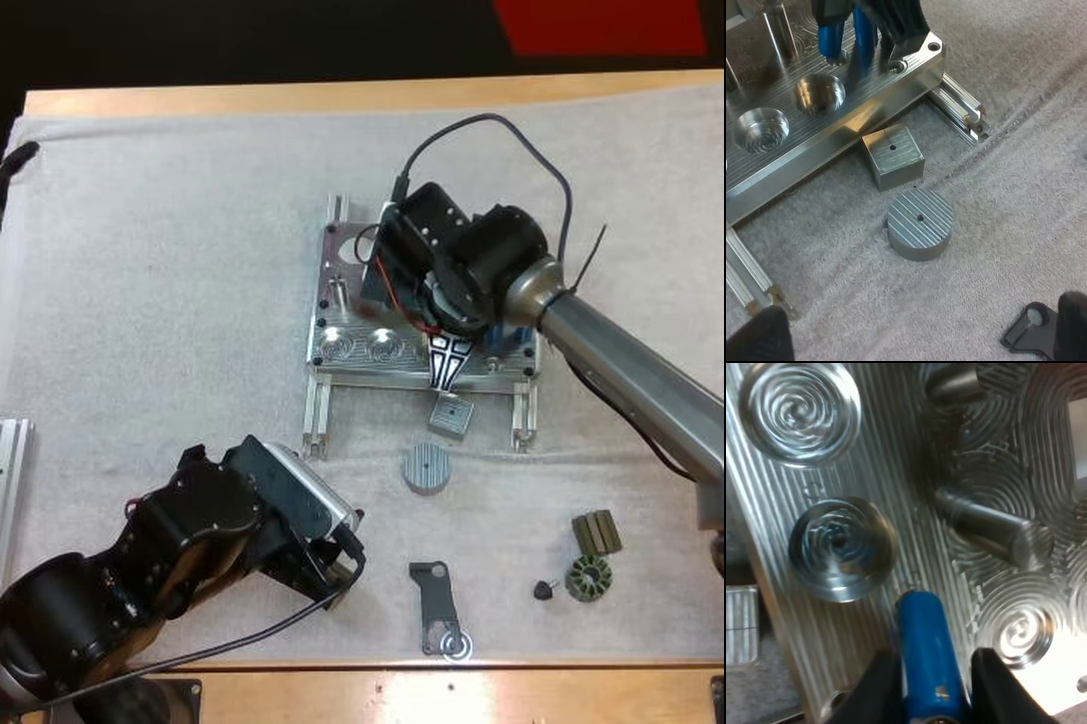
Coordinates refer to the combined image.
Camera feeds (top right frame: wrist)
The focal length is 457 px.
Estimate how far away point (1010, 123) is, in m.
0.416
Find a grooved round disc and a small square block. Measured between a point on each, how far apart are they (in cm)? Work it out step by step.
Grooved round disc: at (920, 221), depth ≈ 34.0 cm
Small square block: at (892, 157), depth ≈ 36.4 cm
Gap across the image ≈ 5.4 cm
Depth gap = 36.4 − 34.0 = 2.4 cm
Distance = √(gap across the image² + depth gap²) = √(5.4² + 2.4²) = 5.9 cm
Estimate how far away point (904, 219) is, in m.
0.341
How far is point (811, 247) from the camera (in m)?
0.358
